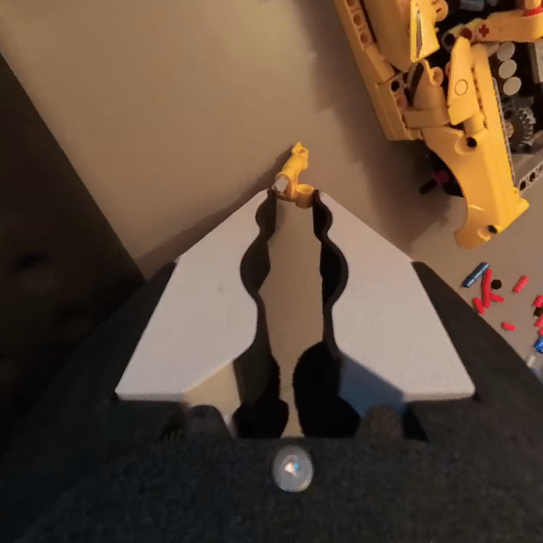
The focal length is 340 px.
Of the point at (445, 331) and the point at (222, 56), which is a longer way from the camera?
the point at (222, 56)

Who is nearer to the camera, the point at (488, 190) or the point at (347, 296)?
the point at (347, 296)

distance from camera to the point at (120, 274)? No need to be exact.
13 centimeters

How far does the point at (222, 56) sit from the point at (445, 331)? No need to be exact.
13 centimeters

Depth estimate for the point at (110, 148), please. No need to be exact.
13 centimeters

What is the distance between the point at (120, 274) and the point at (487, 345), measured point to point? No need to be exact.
12 centimeters

